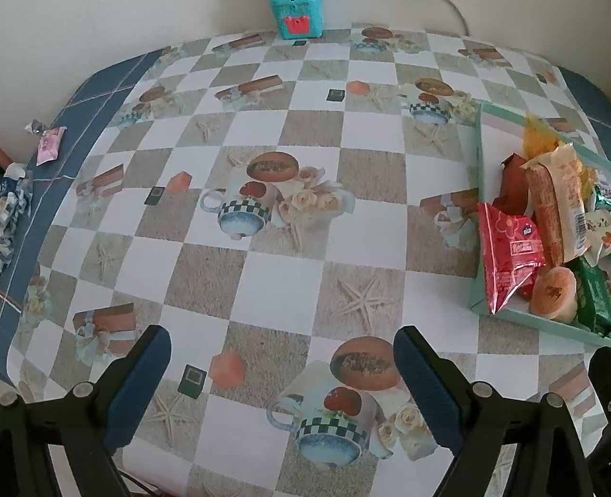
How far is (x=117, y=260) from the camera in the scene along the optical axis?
0.859 ft

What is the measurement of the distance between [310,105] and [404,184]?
0.15 meters

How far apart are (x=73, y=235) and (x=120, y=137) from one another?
0.17 metres

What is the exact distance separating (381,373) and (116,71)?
2.488 feet

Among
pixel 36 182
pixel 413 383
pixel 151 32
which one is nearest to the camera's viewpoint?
pixel 413 383

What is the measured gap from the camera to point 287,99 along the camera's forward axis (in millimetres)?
331

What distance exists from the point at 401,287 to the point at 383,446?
12.2 centimetres

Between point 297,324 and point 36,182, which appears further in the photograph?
point 36,182

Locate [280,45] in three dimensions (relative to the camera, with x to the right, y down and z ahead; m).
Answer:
(-0.035, -0.336, 0.403)

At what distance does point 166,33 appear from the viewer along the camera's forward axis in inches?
17.74

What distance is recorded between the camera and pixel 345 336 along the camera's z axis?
0.21 meters

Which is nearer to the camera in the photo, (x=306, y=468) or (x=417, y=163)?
(x=306, y=468)

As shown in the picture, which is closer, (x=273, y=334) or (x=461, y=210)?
(x=273, y=334)

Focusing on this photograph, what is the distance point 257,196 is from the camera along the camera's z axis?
272 mm

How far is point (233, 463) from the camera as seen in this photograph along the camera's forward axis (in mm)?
172

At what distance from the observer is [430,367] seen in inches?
3.23

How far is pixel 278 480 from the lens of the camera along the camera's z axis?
164 mm

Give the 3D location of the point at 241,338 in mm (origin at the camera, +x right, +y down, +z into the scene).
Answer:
(-49, 70, 217)

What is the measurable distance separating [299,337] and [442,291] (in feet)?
0.39

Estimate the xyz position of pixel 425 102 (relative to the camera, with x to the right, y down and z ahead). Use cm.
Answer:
(14.9, -17.6, 30.6)

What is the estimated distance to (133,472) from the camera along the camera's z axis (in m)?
0.17

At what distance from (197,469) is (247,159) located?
11.63 inches

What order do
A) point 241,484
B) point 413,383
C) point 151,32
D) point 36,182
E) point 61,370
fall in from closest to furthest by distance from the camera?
point 413,383 < point 241,484 < point 61,370 < point 36,182 < point 151,32
